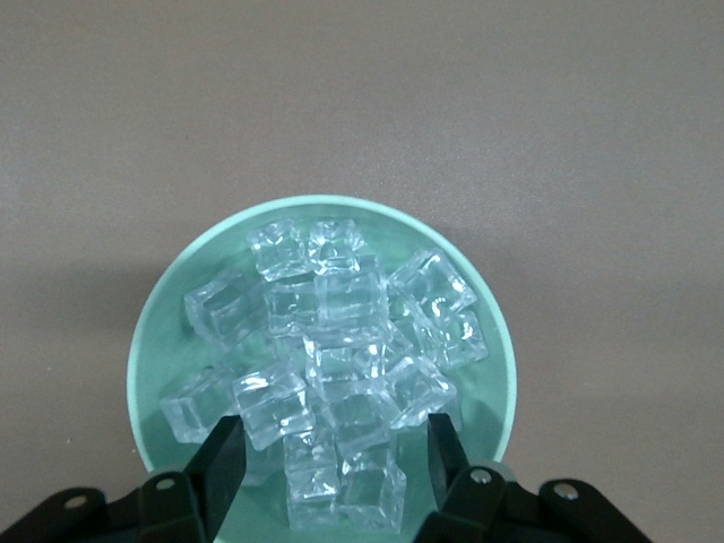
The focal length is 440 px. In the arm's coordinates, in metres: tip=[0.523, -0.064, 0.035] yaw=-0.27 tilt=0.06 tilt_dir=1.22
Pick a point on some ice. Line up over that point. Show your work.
Ice: at (334, 362)
Where the gripper would land: (336, 426)
Gap right in the picture ~ -0.001 m
Gap up in the picture ~ 0.025 m
Picture right, in the arm's axes = (cos(yaw), sin(yaw)) = (cos(-0.27), sin(-0.27)) = (0.964, -0.267)
Picture up, in the arm's axes = (-sin(yaw), cos(yaw)) = (0.267, 0.964)
Move = gap right * picture right + gap up * picture up = -0.001 * (0.964, -0.267) + 0.025 * (0.267, 0.964) = (0.006, 0.024) m
Goal = tip + move = (0.523, -0.064) + (0.006, 0.024) = (0.529, -0.040) m
Length of the move = sqrt(0.006**2 + 0.024**2) = 0.025 m
Lined up to begin with (within 0.02 m)? 0.025 >= 0.02, so no
